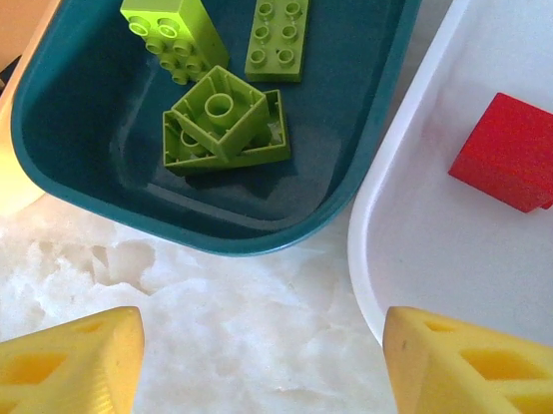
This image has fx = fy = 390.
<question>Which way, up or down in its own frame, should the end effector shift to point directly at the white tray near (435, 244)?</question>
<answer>Down</answer>
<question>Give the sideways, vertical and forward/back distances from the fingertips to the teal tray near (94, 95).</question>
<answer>3.7 inches left / 0.8 inches up / 5.9 inches forward</answer>
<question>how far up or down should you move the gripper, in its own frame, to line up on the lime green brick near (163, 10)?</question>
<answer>2.5 inches up</answer>
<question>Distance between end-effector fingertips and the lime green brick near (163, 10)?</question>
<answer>5.9 inches</answer>
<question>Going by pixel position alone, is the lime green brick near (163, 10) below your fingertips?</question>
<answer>No</answer>
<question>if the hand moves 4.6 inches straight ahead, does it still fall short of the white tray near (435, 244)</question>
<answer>No</answer>
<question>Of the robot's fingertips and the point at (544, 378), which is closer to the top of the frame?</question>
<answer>The robot's fingertips</answer>
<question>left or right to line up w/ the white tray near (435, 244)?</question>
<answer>Right</answer>
